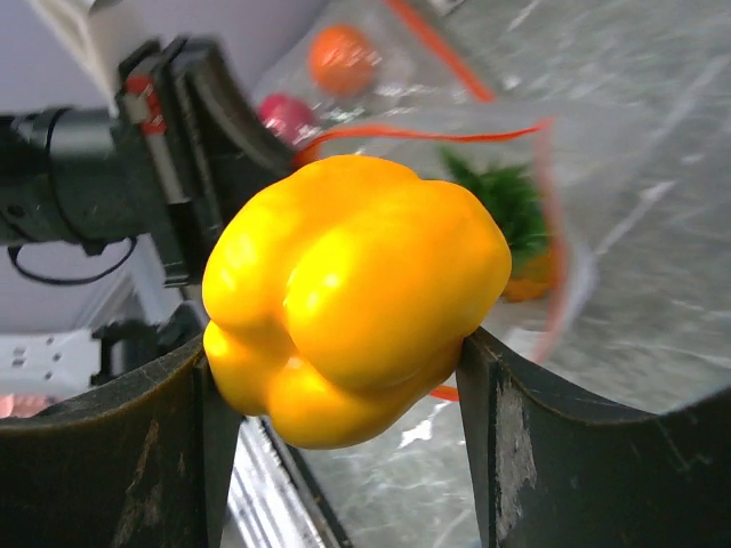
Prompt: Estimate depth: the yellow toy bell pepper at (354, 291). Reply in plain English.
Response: The depth of the yellow toy bell pepper at (354, 291) is 3.5 inches.

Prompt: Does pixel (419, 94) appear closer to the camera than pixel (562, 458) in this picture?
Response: no

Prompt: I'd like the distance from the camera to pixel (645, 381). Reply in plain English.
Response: The distance from the camera to pixel (645, 381) is 13.4 inches.

